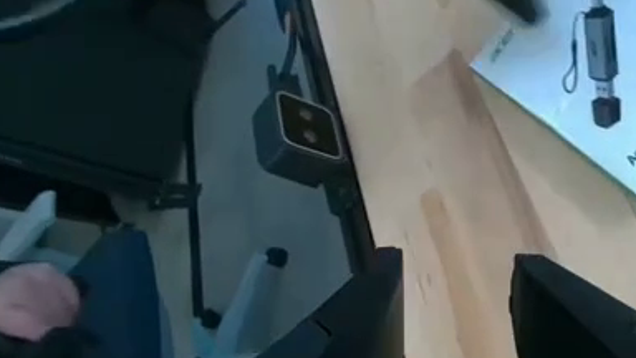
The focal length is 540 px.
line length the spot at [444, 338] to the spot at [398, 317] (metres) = 0.18
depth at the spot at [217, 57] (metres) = 2.64
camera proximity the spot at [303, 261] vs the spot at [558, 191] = spot at [558, 191]
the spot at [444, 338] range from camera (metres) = 0.25
